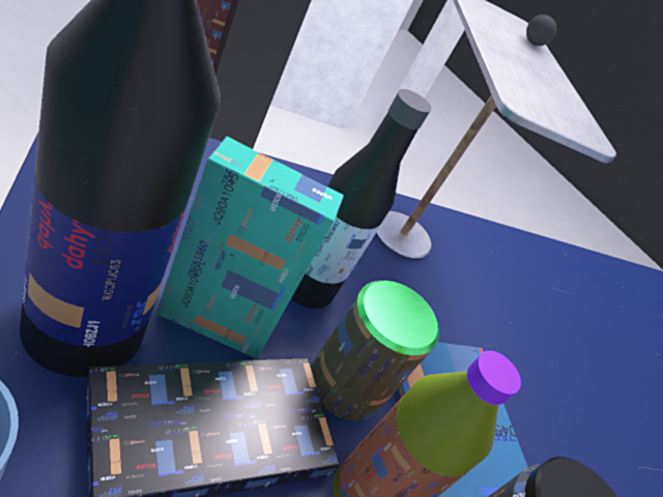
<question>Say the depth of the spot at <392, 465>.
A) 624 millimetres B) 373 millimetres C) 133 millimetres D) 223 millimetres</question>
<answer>B) 373 millimetres</answer>
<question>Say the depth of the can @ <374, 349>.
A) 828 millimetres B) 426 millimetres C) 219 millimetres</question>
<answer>B) 426 millimetres</answer>
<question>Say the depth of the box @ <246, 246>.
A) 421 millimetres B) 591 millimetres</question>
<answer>A) 421 millimetres</answer>
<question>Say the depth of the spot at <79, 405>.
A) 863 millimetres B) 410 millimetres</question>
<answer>B) 410 millimetres</answer>
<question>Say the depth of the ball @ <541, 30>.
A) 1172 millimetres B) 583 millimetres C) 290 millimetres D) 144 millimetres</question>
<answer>B) 583 millimetres</answer>
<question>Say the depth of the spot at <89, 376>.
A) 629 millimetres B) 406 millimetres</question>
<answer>B) 406 millimetres</answer>
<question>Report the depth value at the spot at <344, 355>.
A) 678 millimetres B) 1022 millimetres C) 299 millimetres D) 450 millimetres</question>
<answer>D) 450 millimetres</answer>
